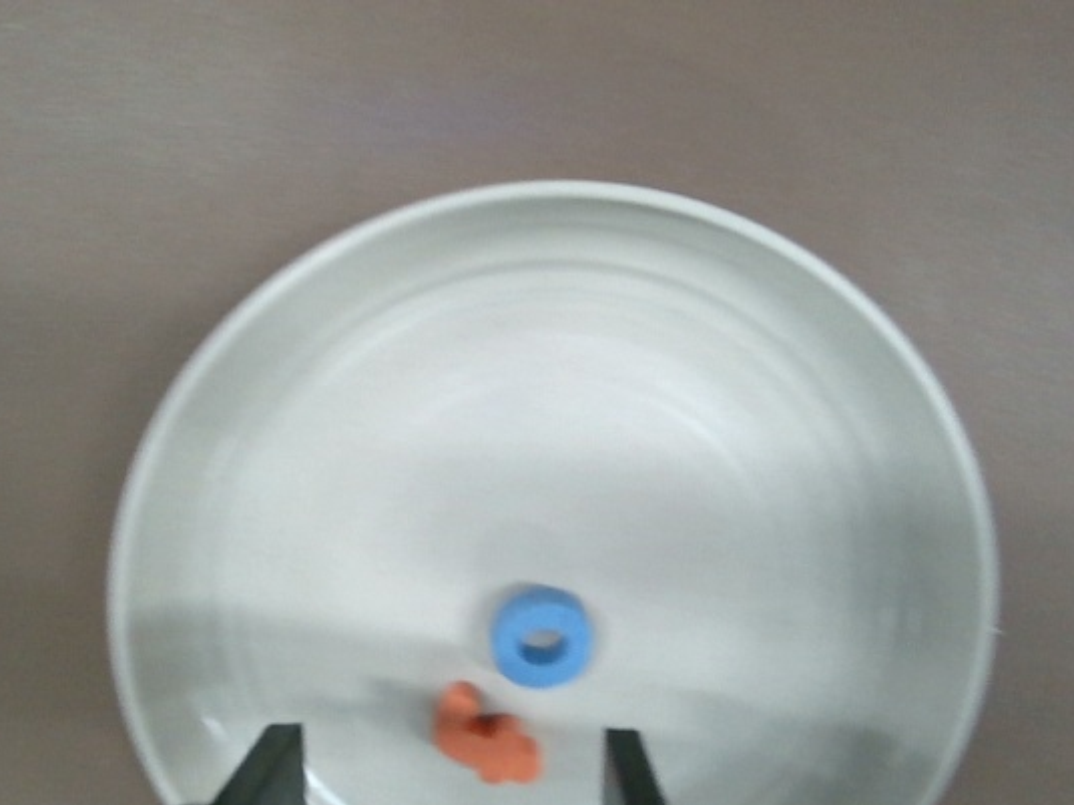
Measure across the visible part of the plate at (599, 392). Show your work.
Physical size ≈ 19.3 cm
Edges: (122, 699), (961, 431)
Size in the image = √((961 - 122)² + (699 - 431)²) = 881 px
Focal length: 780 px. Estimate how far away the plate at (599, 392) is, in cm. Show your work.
Distance = focal length × physical size / size in the image = 780 × 19.3 / 881 = 17.1 cm
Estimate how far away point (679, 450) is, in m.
0.187
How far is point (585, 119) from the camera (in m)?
0.175
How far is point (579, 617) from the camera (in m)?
0.194
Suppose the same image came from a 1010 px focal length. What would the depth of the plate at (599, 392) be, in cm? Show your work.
Distance = focal length × physical size / size in the image = 1010 × 19.3 / 881 = 22.1 cm
